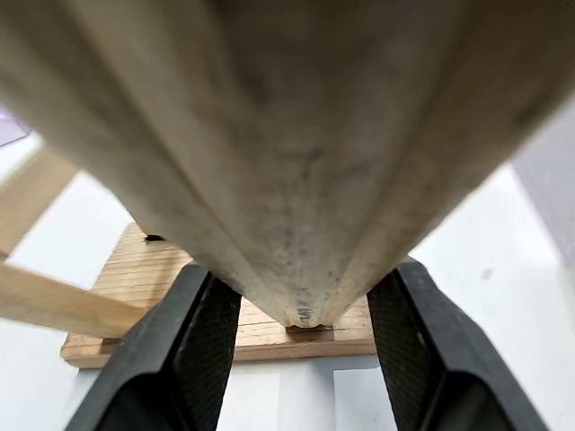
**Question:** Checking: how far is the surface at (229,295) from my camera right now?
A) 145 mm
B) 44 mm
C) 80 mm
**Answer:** C)

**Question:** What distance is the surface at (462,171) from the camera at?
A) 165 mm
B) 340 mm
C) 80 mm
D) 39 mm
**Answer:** D)

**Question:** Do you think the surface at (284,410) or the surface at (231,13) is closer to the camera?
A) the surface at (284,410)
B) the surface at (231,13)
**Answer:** B)

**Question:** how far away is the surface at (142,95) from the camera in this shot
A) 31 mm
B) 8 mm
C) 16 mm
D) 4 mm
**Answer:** A)

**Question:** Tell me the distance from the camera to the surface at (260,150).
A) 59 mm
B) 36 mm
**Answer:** B)

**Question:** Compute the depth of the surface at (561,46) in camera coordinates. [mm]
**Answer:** 26 mm

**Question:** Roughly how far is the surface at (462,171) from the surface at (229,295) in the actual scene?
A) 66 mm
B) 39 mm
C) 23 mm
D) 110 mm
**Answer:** A)

